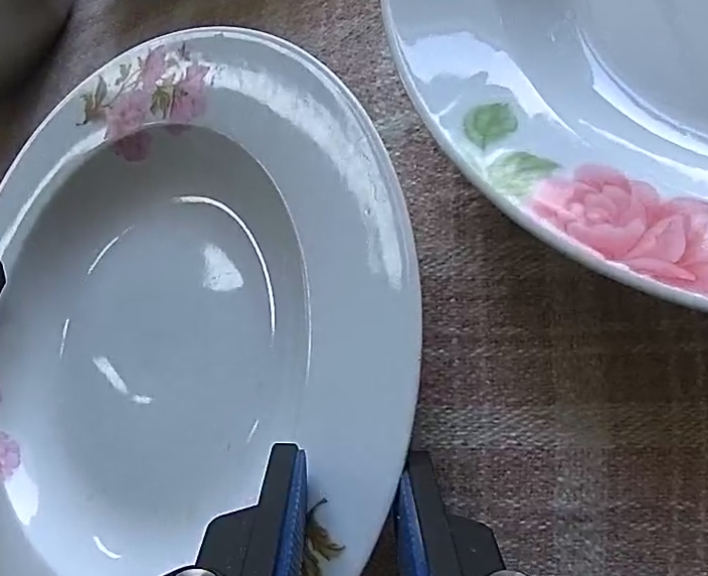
Input: the depth at the spot at pixel [596, 22]?
Output: 14.4 cm
Input: The spot at pixel [666, 403] — depth?
Output: 12.0 cm
Input: How far is the spot at pixel [638, 377] from where the picture was taken?
Output: 12.4 cm
Input: Is the spot at pixel [520, 346] further away from the camera than the spot at pixel [112, 426]?
Output: no
